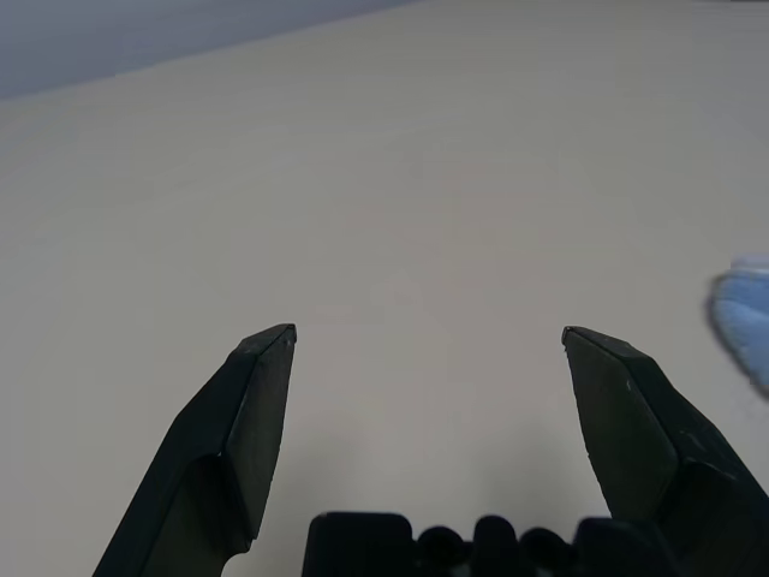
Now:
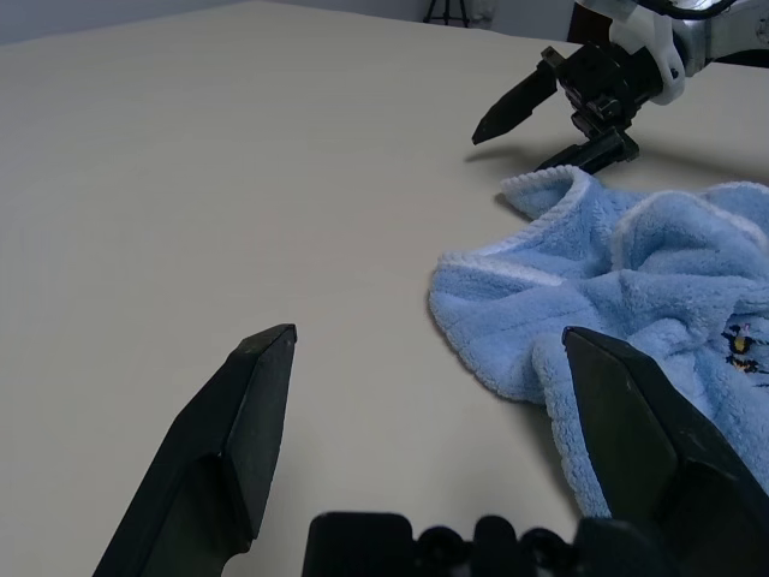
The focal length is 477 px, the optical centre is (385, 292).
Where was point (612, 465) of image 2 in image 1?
on the gripper
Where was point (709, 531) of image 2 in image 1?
on the gripper
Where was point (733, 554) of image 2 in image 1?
on the gripper
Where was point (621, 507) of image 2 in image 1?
on the gripper
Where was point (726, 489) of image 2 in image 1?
on the gripper
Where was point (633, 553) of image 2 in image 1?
on the gripper
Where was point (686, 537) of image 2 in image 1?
on the gripper
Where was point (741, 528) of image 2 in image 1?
on the gripper
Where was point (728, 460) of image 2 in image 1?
on the gripper
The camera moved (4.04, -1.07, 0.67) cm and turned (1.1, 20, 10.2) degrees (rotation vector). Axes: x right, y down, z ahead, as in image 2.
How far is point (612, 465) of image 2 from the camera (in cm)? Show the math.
Same point in image 1: it moves with the camera, so can't triangulate
Depth ~ 9.3 cm
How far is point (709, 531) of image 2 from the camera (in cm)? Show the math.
Same point in image 1: it moves with the camera, so can't triangulate
Depth ~ 7.2 cm
